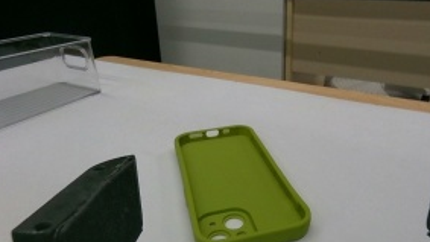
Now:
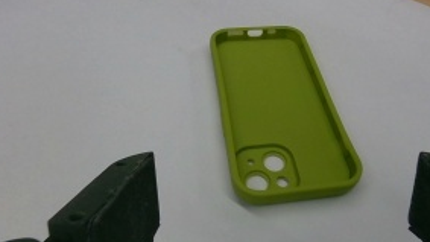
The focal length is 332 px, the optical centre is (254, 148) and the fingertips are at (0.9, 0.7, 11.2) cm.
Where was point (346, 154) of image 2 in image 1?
[296, 206]
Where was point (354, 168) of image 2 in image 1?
[304, 212]
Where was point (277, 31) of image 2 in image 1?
[230, 129]
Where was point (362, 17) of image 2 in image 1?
[302, 114]
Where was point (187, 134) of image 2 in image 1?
[154, 212]
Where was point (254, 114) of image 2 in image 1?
[214, 189]
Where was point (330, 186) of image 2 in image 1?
[284, 228]
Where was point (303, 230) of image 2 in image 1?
out of view
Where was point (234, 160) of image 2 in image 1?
[197, 223]
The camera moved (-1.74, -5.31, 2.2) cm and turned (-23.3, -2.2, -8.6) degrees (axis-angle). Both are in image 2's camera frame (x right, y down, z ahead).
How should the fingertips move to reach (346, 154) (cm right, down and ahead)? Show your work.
Same point in image 1: (296, 206)
Lens distortion: small
Corrected for the turn = (296, 206) rotated by (23.3, 2.2, 8.6) degrees = (311, 76)
Parallax in y = 76 − 154 = -78 px
Pixels from centre = 76 − 148 = -72 px
Depth = (focal length × move down − pixels from centre × move ahead) / parallax = (332 × (-5.31) − (-72) × 2.2) / (-78) = (-1762.92 − (-158.4)) / (-78) = -1604.52 / (-78) = 20.6 cm
Right of the camera = (x − centre x) × depth / focal length = (346 − 254) × 20.6 / 332 = 5.7 cm
Down from the camera = (y − centre y) × depth / focal length = (154 − 148) × 20.6 / 332 = 0.4 cm
From the fingertips = (right, down, depth) − fingertips = (5.7, 0.4, 20.6) − (0.9, 0.7, 11.2) = (4.8, -0.3, 9.4) cm
If I closed now, would that point be between the fingertips? no
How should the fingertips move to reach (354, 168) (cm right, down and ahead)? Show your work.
Same point in image 1: (304, 212)
Lens distortion: small
Corrected for the turn = (304, 212) rotated by (23.3, 2.2, 8.6) degrees = (317, 83)
Parallax in y = 83 − 168 = -85 px
Pixels from centre = 83 − 148 = -65 px
Depth = (focal length × move down − pixels from centre × move ahead) / parallax = (332 × (-5.31) − (-65) × 2.2) / (-85) = (-1762.92 − (-143)) / (-85) = -1619.92 / (-85) = 19.1 cm
Right of the camera = (x − centre x) × depth / focal length = (354 − 254) × 19.1 / 332 = 5.8 cm
Down from the camera = (y − centre y) × depth / focal length = (168 − 148) × 19.1 / 332 = 1.2 cm
From the fingertips = (right, down, depth) − fingertips = (5.8, 1.2, 19.1) − (0.9, 0.7, 11.2) = (4.9, 0.5, 7.9) cm
If I closed now, would that point be between the fingertips? no
